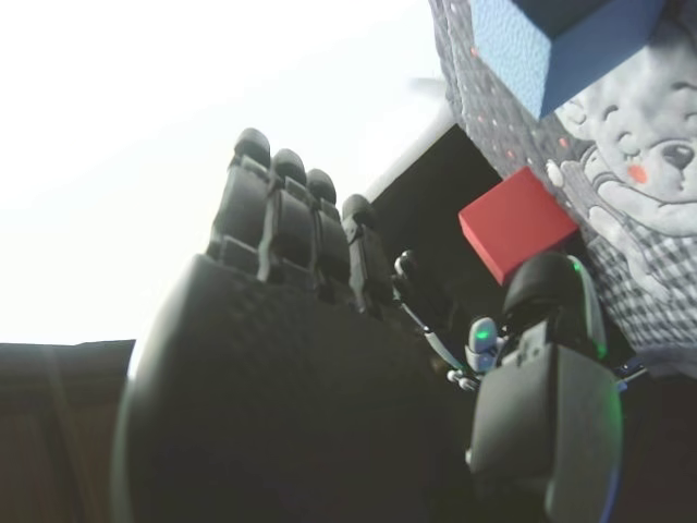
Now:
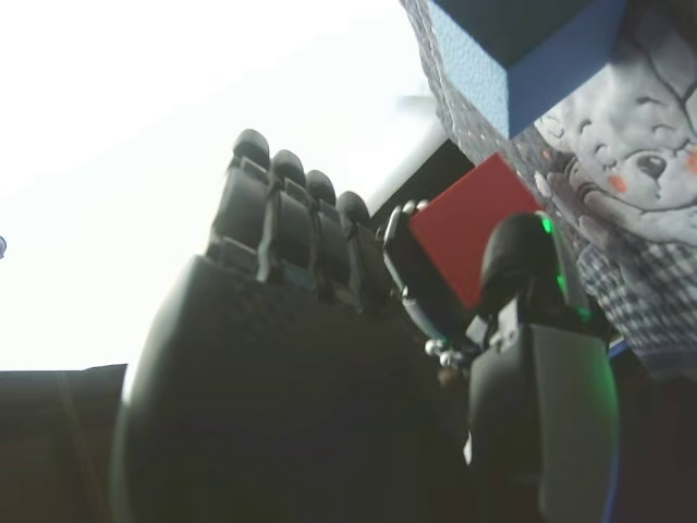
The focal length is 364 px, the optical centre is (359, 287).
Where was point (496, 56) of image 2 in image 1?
[540, 26]
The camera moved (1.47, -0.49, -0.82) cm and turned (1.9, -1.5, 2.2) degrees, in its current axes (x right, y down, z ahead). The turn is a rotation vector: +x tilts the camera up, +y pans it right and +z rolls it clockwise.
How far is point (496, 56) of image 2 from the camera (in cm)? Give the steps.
Match in image 1: (540, 26)
Lens distortion: too large to triangulate
Depth ≈ 15.5 cm
